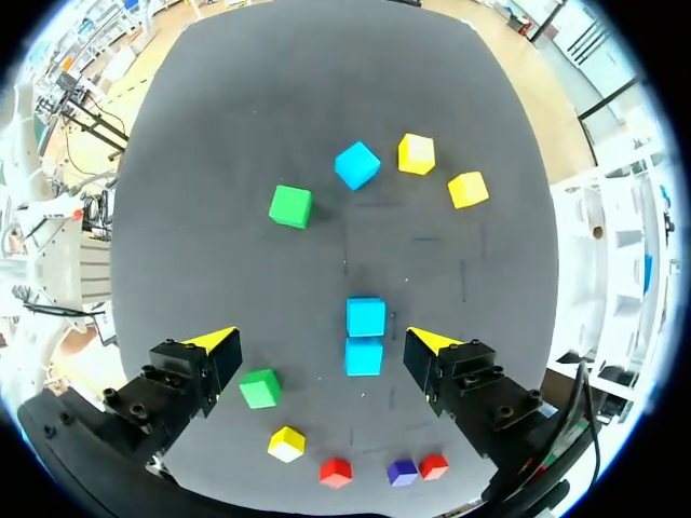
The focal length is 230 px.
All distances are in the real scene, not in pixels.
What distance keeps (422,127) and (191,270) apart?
0.31m

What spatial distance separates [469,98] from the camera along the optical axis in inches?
9.01

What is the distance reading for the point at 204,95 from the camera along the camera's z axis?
0.23 m

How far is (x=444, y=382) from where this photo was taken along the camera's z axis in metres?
0.06

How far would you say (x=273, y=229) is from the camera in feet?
0.72

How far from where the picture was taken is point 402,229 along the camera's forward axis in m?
0.22

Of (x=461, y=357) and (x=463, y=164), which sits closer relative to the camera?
(x=461, y=357)

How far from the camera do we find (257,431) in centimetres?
20.5

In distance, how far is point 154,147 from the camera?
225 mm

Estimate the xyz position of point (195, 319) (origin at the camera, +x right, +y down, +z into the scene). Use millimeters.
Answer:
(-149, 76, 213)

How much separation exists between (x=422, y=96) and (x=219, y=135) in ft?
0.85

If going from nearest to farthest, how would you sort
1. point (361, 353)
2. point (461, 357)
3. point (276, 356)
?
1. point (461, 357)
2. point (361, 353)
3. point (276, 356)

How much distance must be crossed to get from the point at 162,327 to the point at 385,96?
1.294 feet

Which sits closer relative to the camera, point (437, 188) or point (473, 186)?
point (473, 186)

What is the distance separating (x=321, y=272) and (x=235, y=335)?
12.1 centimetres

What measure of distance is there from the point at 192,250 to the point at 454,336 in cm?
30.1

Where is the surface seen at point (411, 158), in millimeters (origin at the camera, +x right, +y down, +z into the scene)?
(77, -89, 195)

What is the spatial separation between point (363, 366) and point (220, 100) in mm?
352

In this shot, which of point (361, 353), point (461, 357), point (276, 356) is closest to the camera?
point (461, 357)

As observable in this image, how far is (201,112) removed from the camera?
0.23 metres

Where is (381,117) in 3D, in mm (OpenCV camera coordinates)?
(58, -155, 226)

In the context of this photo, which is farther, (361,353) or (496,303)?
(496,303)

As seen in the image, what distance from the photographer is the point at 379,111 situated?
0.23 meters
